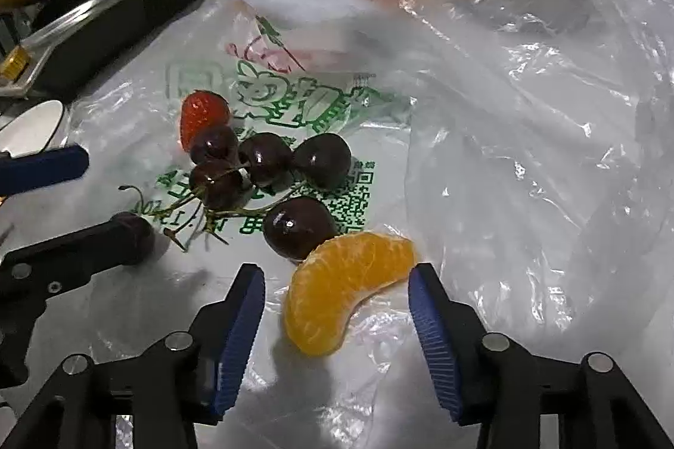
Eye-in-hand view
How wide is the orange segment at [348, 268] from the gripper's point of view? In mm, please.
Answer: I'd put it at 26 mm.
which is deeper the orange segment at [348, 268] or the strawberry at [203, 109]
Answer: Farther: the strawberry
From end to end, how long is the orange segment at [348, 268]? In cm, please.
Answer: I'd say 5.3 cm.
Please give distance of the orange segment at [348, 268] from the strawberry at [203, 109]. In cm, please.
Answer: approx 13.8 cm
